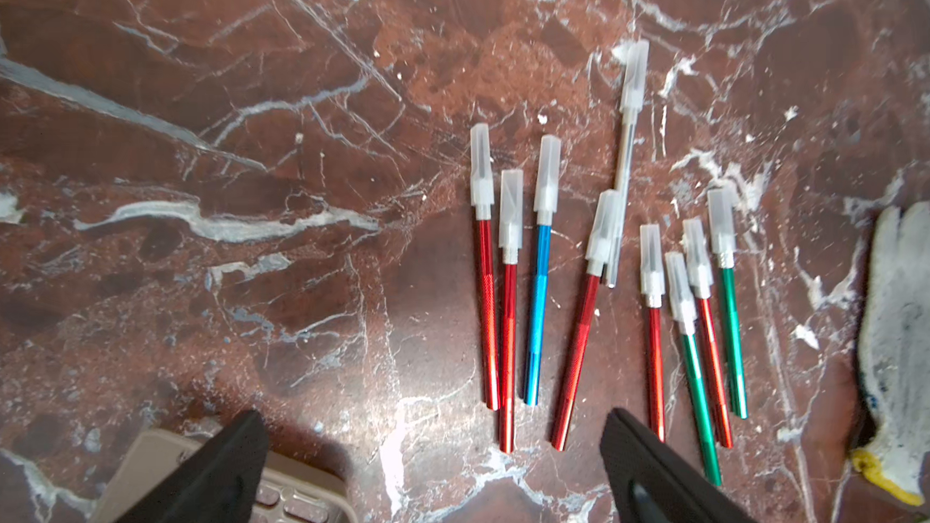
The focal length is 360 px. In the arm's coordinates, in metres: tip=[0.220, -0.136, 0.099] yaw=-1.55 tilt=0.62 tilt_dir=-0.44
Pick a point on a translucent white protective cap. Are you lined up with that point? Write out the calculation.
Translucent white protective cap: pixel (547, 172)
Spot straight below the gripper: (379, 345)
Error right in the image: about 0.091 m
Error up in the image: about 0.085 m
Image right, in the arm's axes = (cos(yaw), sin(yaw)) = (cos(-1.55), sin(-1.55)) = (0.021, -1.000)
Image up, in the arm's axes = (-sin(yaw), cos(yaw)) = (1.000, 0.021)
Move = error right * image right + error up * image up = 0.091 * (0.021, -1.000) + 0.085 * (1.000, 0.021) = (0.087, -0.089) m
Target = tip + move = (0.220, -0.136) + (0.087, -0.089) = (0.307, -0.225) m
Length of the move = sqrt(0.087^2 + (-0.089)^2) = 0.124 m
Lined up (within 0.02 m)? 0.124 >= 0.02, so no
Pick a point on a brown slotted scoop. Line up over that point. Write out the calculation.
Brown slotted scoop: pixel (325, 495)
Spot straight below the gripper: (379, 345)
Error right in the image: about -0.026 m
Error up in the image: about -0.051 m
Image right, in the arm's axes = (cos(yaw), sin(yaw)) = (cos(-1.55), sin(-1.55)) = (0.021, -1.000)
Image up, in the arm's axes = (-sin(yaw), cos(yaw)) = (1.000, 0.021)
Move = error right * image right + error up * image up = -0.026 * (0.021, -1.000) + (-0.051) * (1.000, 0.021) = (-0.052, 0.025) m
Target = tip + move = (0.220, -0.136) + (-0.052, 0.025) = (0.168, -0.111) m
Length of the move = sqrt((-0.052)^2 + 0.025^2) = 0.058 m
Lined up before the move (within 0.02 m)? 0.058 >= 0.02, so no
